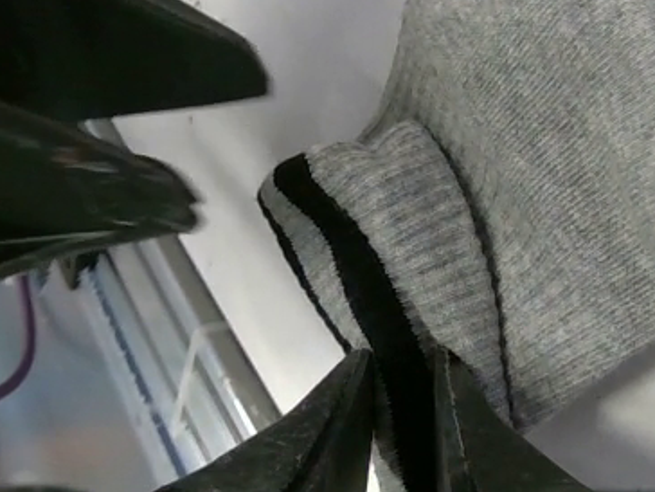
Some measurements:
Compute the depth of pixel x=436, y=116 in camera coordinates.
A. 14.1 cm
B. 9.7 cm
A
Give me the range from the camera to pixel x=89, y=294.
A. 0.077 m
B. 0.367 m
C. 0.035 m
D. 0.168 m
B
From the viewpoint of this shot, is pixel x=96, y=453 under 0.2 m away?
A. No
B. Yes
A
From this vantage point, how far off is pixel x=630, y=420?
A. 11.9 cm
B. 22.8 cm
A
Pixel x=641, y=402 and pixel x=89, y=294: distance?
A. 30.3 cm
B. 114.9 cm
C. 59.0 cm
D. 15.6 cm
A
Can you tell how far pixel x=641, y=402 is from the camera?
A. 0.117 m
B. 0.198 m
A
